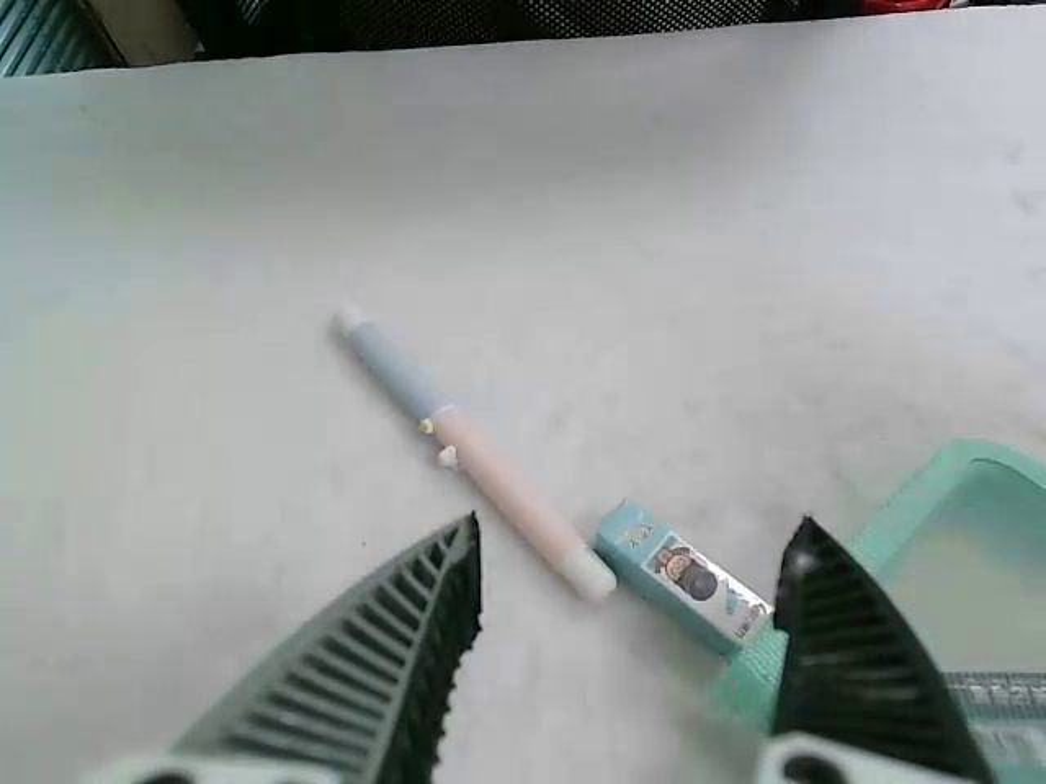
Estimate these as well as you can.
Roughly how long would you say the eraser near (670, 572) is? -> About 4.9 cm.
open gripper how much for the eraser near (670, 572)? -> My estimate is 1.8 cm.
